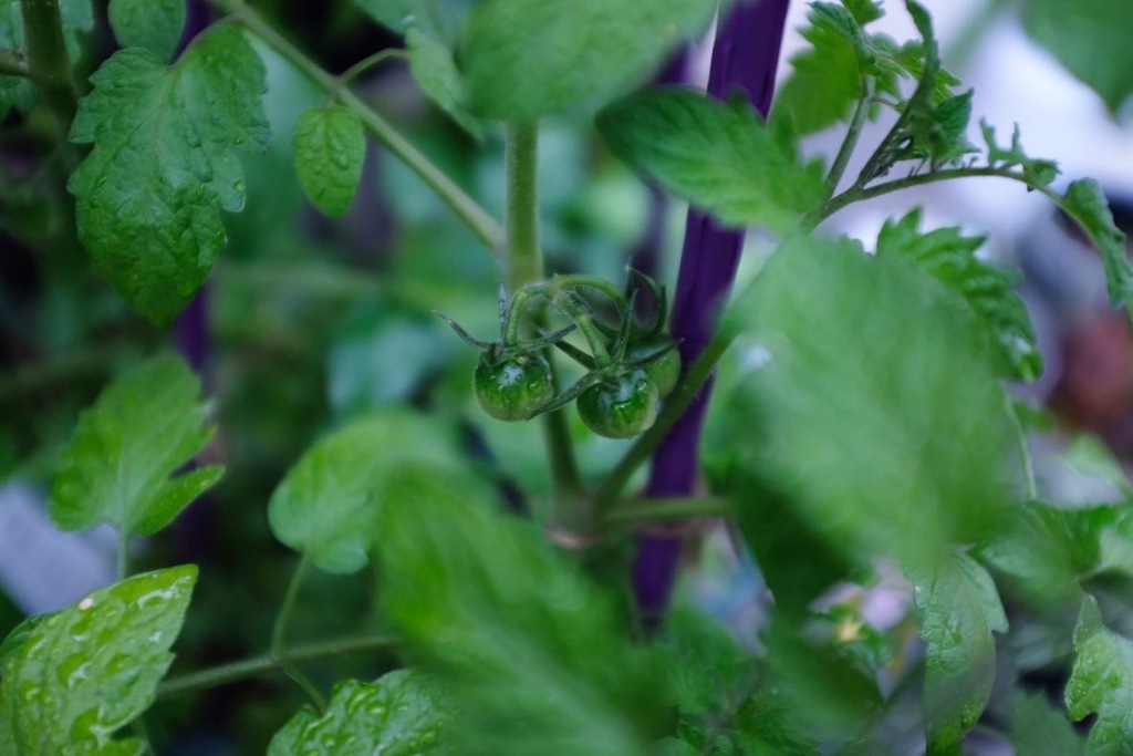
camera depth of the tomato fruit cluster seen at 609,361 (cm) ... 25.0
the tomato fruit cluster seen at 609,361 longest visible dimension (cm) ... 4.2
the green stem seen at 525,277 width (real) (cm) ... 0.7
